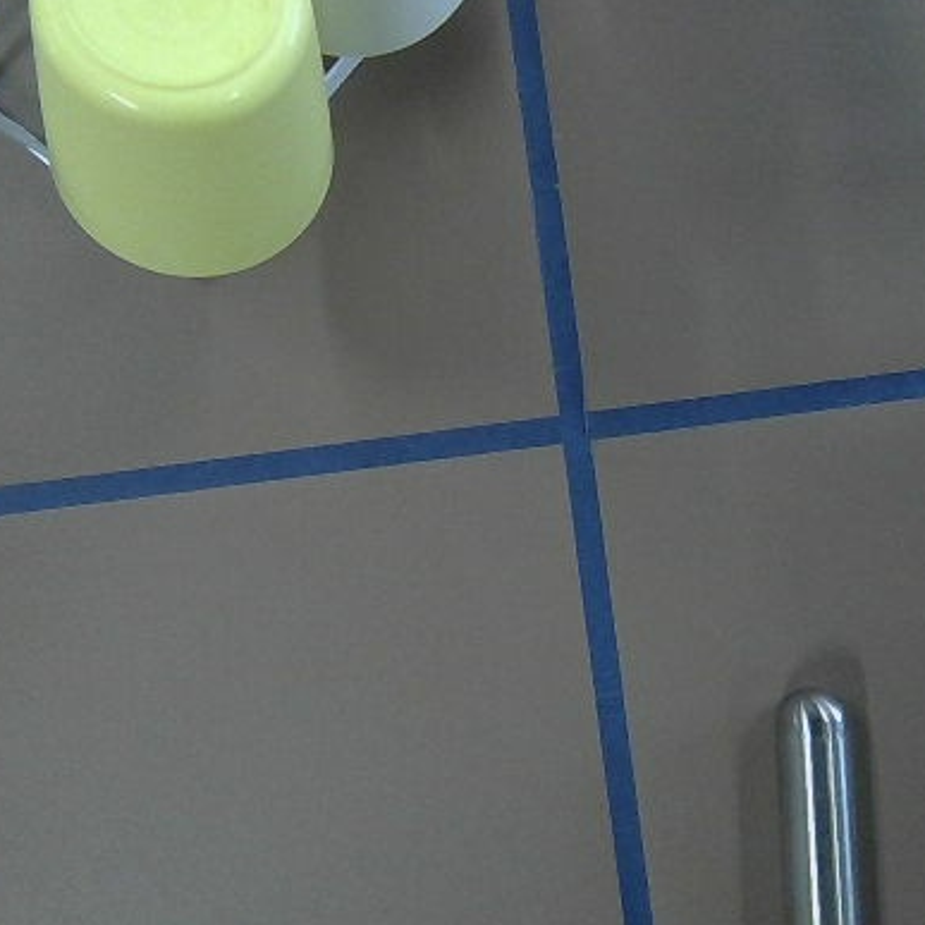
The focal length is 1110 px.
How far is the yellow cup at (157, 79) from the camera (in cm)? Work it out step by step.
True span ≈ 6.0 cm
Endpoints: (42, 97), (319, 55)
Apparent span = √((319 − 42)² + (97 − 55)²) = 280 px
Depth = focal length × true span ÷ apparent span = 1110 × 6.0 ÷ 280 = 23.8 cm
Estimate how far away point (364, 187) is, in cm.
38.4
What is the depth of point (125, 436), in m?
0.384
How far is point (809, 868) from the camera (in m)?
0.369
